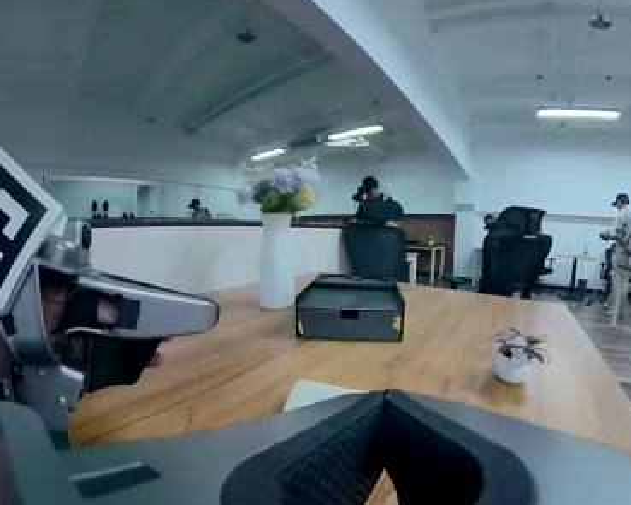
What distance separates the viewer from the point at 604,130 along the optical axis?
8.168 ft

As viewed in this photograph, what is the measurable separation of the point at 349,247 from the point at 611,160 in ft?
16.867

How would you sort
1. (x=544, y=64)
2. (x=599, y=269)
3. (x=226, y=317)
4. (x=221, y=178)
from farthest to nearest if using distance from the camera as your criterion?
1. (x=221, y=178)
2. (x=599, y=269)
3. (x=544, y=64)
4. (x=226, y=317)

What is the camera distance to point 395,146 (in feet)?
16.955

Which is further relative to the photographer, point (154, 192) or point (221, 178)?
point (221, 178)

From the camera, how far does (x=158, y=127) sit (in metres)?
5.373

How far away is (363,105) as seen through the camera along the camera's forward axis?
167.49 inches

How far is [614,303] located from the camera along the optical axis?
1722mm

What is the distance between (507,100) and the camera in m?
3.075

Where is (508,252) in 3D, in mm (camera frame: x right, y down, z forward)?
(1079, -7, 1192)

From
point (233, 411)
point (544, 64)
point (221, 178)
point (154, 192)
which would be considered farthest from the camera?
point (221, 178)

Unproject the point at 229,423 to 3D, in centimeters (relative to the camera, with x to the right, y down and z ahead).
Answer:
(-10.2, 18.3, 25.7)

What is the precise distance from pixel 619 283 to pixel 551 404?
355.7cm

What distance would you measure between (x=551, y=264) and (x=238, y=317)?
479.7cm

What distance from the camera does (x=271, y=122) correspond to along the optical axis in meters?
5.341

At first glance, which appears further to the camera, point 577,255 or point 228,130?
point 228,130

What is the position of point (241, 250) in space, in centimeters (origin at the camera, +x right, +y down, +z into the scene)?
(-25.2, -0.6, 90.4)

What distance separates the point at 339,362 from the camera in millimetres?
391

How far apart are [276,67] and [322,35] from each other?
2.672m

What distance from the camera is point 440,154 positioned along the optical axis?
3.301 m

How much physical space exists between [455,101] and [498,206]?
2062 mm

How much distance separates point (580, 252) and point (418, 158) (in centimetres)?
364.4

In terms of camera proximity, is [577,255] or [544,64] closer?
[544,64]
